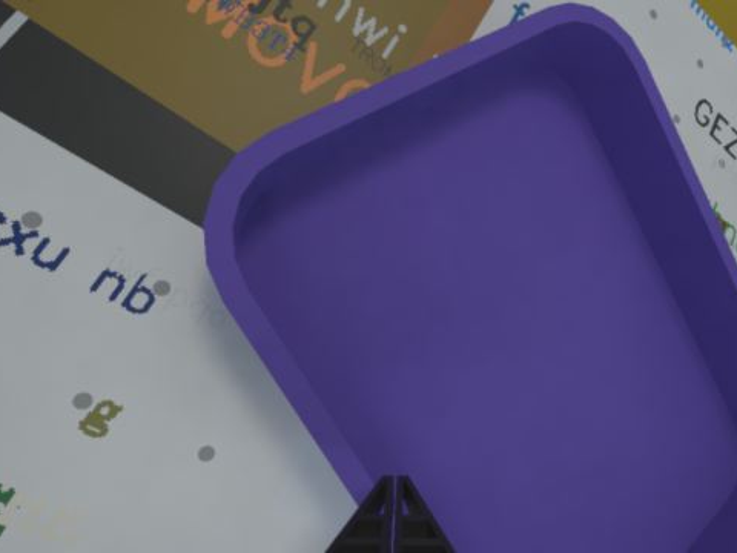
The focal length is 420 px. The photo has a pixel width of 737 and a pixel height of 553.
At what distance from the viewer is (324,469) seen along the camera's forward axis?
0.17 m

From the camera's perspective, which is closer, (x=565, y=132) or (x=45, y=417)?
(x=45, y=417)

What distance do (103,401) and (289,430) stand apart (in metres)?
0.06

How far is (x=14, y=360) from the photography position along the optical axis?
0.15m

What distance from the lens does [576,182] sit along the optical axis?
203 millimetres

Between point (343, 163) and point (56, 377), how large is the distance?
4.90 inches

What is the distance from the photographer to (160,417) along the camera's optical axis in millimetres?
155

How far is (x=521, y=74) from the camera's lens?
19.8 centimetres

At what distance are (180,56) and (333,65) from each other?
0.189ft

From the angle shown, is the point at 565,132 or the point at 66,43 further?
the point at 565,132

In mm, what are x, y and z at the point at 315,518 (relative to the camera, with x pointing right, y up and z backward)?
(-20, -95, -166)

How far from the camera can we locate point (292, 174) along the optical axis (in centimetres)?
16.7

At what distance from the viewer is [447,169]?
18.5cm

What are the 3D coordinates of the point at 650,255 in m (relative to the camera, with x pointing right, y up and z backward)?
(0.155, 0.012, -0.214)

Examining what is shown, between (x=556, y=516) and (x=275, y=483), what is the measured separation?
133 millimetres

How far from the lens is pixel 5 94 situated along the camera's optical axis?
0.489 feet
